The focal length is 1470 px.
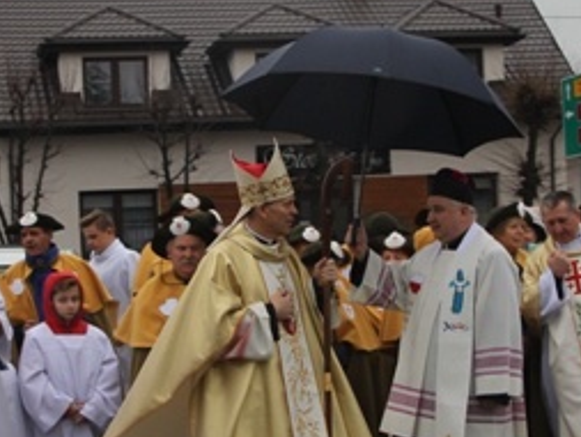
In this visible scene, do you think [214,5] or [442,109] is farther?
[214,5]

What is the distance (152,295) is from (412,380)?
207cm

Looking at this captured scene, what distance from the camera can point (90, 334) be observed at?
918cm

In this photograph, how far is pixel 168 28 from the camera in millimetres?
37595

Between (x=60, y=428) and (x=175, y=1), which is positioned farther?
(x=175, y=1)

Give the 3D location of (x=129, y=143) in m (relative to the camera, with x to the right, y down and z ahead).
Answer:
(-3.90, -1.81, 35.58)

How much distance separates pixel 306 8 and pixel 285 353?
32417 millimetres

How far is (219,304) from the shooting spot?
700cm

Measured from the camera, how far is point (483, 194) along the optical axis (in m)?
36.8

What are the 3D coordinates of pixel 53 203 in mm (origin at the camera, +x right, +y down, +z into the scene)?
(-5734, -363, 35552)

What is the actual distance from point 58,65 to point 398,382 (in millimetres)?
28884

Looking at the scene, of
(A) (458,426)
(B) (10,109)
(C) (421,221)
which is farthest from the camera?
(B) (10,109)

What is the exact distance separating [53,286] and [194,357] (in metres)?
2.41

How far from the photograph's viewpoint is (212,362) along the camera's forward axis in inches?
277

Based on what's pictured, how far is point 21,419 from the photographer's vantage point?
8.98 metres

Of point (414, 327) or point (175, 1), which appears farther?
point (175, 1)

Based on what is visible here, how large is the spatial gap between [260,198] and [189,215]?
201 cm

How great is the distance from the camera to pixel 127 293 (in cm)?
1092

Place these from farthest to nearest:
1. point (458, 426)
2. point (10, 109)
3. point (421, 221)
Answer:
point (10, 109), point (421, 221), point (458, 426)

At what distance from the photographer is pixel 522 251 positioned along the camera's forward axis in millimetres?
10100

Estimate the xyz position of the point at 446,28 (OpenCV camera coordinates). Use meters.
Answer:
(3.86, -4.69, 36.30)

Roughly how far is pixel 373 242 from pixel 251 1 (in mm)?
30543

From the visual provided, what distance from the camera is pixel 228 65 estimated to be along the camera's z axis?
3646cm
